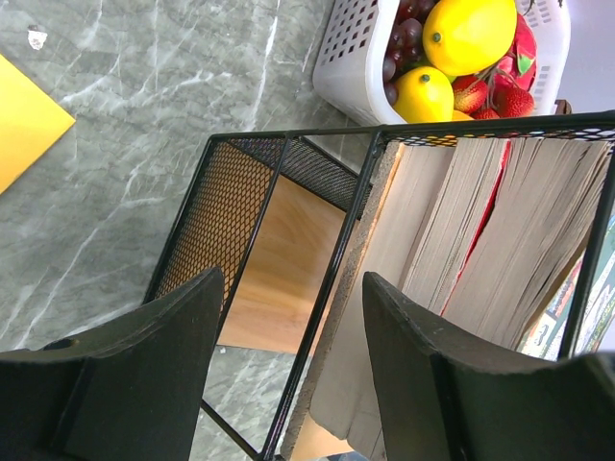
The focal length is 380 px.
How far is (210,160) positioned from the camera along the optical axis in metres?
0.279

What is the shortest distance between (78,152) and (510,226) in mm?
238

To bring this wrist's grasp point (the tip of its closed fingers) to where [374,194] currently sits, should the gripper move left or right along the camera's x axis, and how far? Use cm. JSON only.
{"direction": "right", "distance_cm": 3.7}

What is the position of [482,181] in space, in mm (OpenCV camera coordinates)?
(67, -20, 142)

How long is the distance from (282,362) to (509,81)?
394 millimetres

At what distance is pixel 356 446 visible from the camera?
143 mm

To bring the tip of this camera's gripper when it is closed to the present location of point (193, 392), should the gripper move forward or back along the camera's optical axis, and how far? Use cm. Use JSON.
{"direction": "back", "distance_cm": 3.5}

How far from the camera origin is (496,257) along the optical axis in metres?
0.131

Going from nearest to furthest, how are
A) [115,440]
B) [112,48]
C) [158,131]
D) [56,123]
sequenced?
[115,440] → [56,123] → [112,48] → [158,131]

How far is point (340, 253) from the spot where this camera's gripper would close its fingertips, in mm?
32

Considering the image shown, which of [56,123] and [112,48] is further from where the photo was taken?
[112,48]

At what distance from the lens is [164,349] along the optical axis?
0.091 m

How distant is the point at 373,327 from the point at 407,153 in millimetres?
86

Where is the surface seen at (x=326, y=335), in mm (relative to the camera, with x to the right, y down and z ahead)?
(9, 46, 167)

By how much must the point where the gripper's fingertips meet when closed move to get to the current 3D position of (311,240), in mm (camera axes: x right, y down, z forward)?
(11, -10, 209)

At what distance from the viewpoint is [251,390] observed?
365mm

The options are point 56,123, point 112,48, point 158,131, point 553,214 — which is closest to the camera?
point 553,214

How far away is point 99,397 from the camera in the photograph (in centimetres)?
6.3

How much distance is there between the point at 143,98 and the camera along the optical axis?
248mm

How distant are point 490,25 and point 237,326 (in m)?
0.313

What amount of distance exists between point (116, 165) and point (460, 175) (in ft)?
0.688

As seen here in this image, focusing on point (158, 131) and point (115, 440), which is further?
point (158, 131)

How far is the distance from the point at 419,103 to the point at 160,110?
7.97 inches

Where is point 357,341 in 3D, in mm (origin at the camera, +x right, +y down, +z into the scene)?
(22, 45, 157)

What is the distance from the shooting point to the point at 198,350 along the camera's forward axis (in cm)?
11.8

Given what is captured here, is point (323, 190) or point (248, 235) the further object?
point (323, 190)

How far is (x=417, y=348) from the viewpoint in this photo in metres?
0.077
